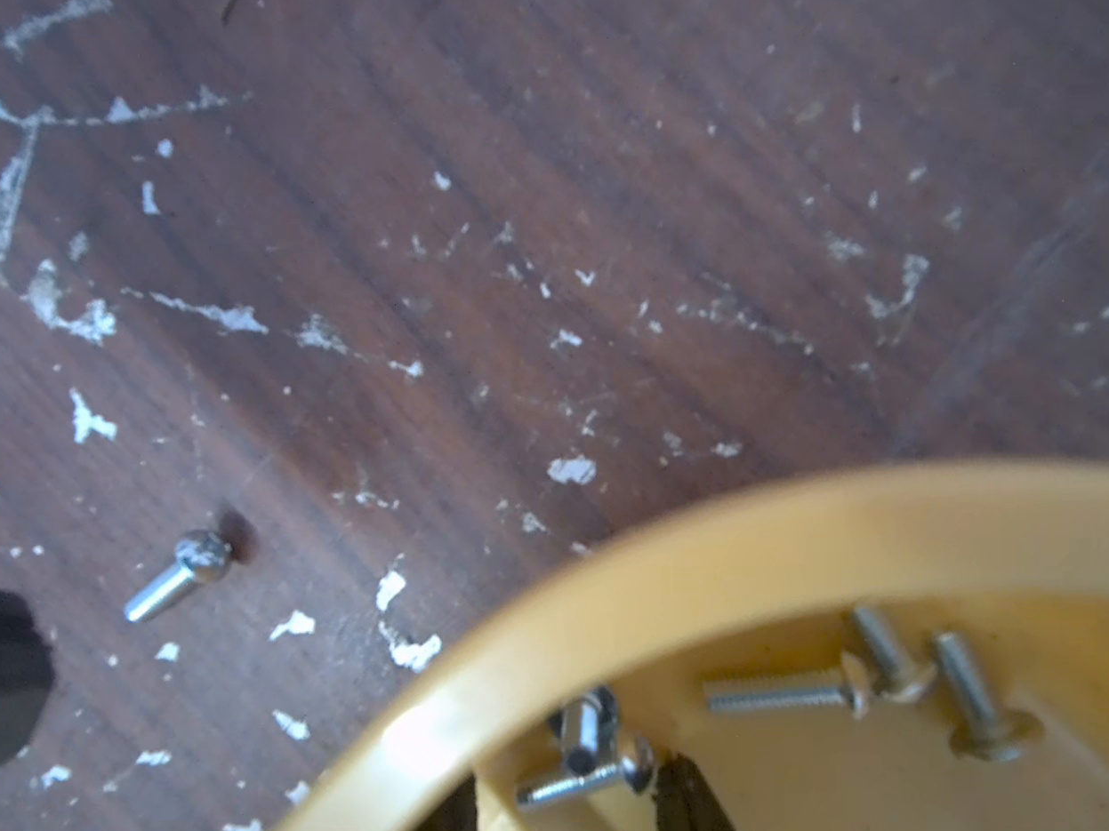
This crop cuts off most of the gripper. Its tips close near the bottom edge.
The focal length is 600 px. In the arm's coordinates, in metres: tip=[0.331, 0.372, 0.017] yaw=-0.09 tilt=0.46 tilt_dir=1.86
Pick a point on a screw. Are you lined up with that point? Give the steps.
Screw: pixel (204, 553)
Going straight down, the gripper lands at: (563, 793)
Offset right in the picture ≈ -0.067 m
Offset up in the picture ≈ 0.034 m
Picture right, in the arm's axes = (cos(yaw), sin(yaw)) = (cos(-0.09), sin(-0.09)) = (0.996, -0.090)
Picture up, in the arm's axes = (-sin(yaw), cos(yaw)) = (0.090, 0.996)
Move = offset right * picture right + offset up * picture up = -0.067 * (0.996, -0.090) + 0.034 * (0.090, 0.996) = (-0.064, 0.040) m
Goal = tip + move = (0.331, 0.372) + (-0.064, 0.040) = (0.267, 0.412) m
Length of the move = sqrt((-0.064)^2 + 0.040^2) = 0.075 m
Lined up (within 0.02 m)? 0.075 >= 0.02, so no
